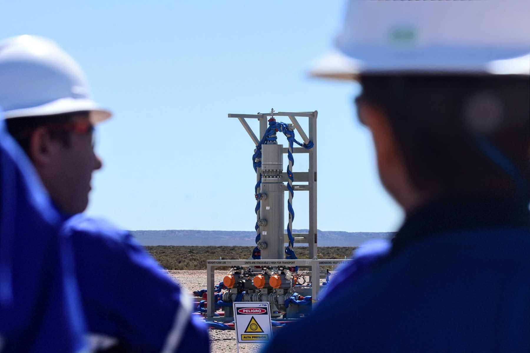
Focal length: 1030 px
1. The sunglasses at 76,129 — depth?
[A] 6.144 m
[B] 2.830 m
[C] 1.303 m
B
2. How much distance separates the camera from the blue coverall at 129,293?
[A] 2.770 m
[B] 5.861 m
A
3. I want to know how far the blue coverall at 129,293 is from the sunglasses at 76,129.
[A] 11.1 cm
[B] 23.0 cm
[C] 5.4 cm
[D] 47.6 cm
D
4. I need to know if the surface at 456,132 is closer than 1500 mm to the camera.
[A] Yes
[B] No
B
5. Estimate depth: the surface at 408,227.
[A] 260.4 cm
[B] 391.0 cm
A
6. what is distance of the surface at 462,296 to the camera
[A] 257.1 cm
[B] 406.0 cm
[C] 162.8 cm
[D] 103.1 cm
A
